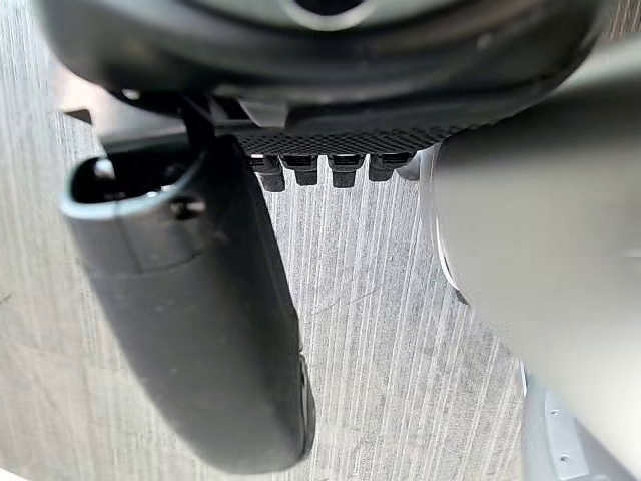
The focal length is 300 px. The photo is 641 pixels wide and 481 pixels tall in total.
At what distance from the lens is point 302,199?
64.9 cm

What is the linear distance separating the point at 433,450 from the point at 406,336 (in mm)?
315

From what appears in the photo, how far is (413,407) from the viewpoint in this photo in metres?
0.722

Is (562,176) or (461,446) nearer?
(562,176)

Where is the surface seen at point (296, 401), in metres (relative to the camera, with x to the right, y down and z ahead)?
(-0.007, 0.037, 0.071)

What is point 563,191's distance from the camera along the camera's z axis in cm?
8.2

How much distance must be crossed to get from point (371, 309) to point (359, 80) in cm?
66.3

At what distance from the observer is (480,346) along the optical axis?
0.652 metres

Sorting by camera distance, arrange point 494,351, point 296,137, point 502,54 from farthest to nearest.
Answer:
point 494,351, point 296,137, point 502,54

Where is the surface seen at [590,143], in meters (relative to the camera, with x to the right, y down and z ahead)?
(0.069, -0.026, 0.079)

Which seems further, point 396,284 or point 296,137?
point 396,284

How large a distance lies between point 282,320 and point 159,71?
0.156 ft

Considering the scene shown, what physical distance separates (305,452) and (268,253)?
60 mm

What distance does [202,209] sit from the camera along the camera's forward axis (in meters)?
0.045

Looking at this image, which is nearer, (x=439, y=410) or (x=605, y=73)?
(x=605, y=73)

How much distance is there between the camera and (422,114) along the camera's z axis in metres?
0.055

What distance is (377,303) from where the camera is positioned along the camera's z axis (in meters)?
0.674

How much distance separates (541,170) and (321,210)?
56.8cm

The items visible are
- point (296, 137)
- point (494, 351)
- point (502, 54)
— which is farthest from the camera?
point (494, 351)

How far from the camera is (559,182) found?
0.273ft

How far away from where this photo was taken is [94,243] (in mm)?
42

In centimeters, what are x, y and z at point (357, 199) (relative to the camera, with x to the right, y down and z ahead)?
(6.1, -9.3, 62.8)

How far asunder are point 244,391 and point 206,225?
3.6 centimetres
